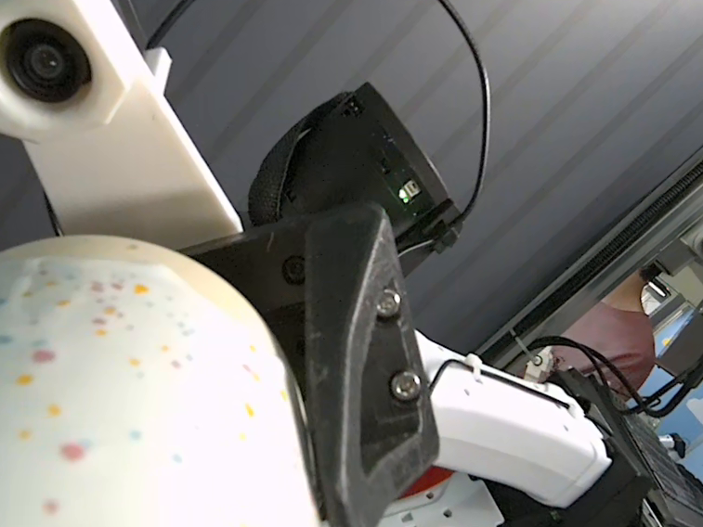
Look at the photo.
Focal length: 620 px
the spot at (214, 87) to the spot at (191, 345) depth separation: 19.1 inches
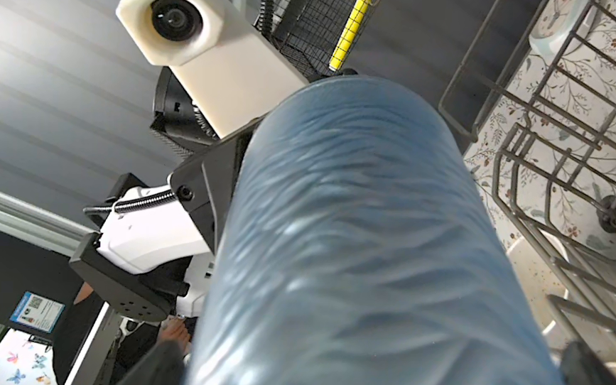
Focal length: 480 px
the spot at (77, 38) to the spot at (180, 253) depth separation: 10.1 inches
